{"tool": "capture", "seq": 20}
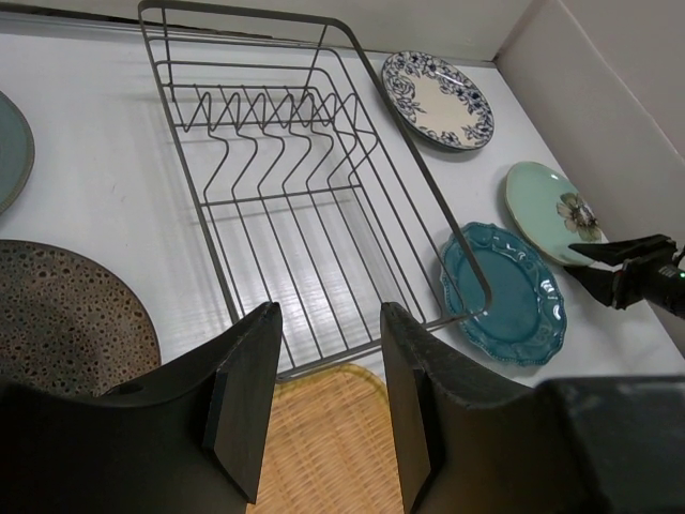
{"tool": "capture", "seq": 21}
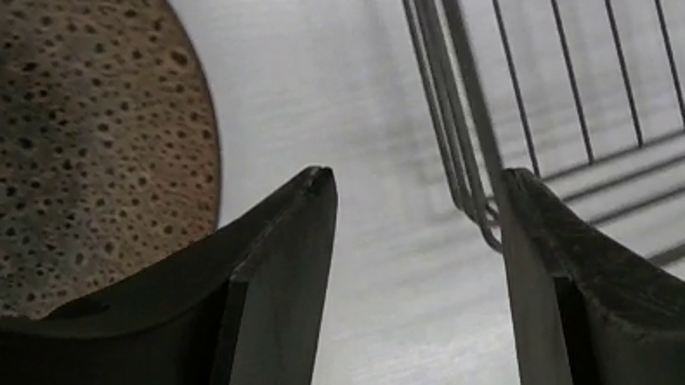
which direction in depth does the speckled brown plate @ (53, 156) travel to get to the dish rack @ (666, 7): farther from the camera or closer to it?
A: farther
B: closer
A

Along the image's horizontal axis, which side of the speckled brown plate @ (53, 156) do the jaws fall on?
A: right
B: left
A

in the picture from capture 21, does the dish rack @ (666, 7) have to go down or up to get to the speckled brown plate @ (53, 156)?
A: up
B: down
B

